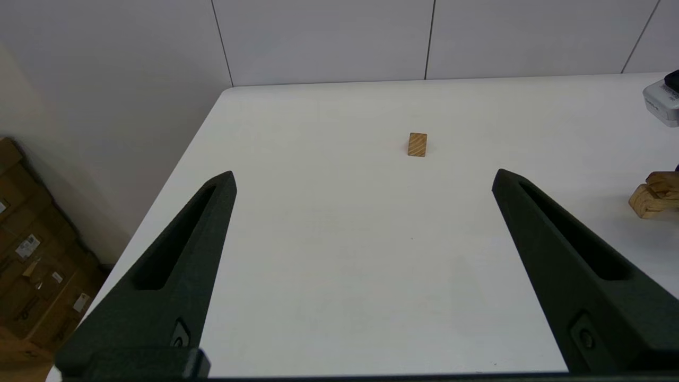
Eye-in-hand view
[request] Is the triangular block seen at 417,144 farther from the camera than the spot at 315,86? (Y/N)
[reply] N.
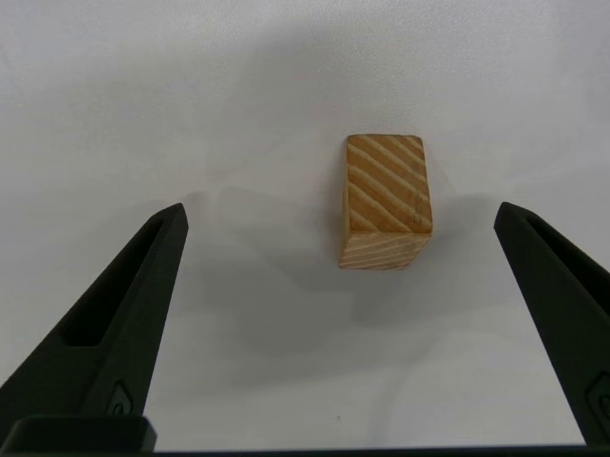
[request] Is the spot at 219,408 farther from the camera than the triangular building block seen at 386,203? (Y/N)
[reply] Y.
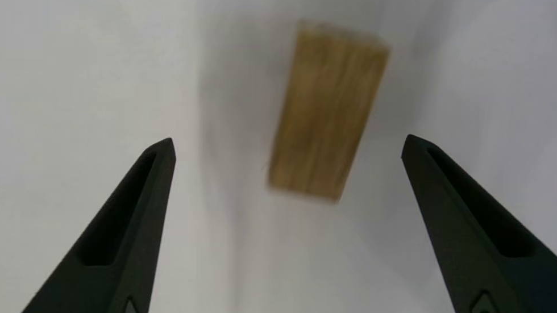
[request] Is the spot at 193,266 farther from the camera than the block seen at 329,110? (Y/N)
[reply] Y.
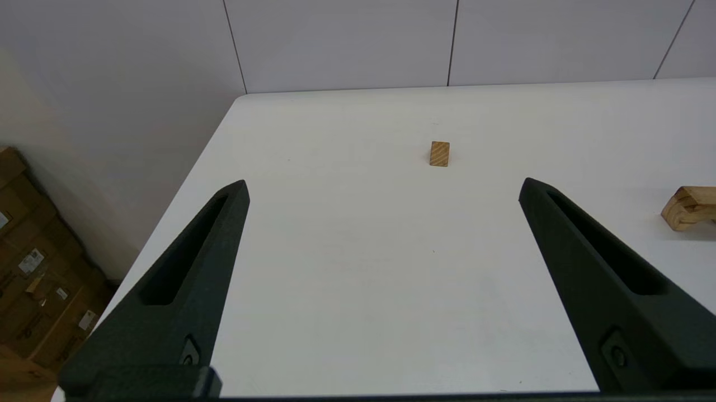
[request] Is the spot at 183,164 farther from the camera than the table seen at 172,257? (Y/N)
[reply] Y.
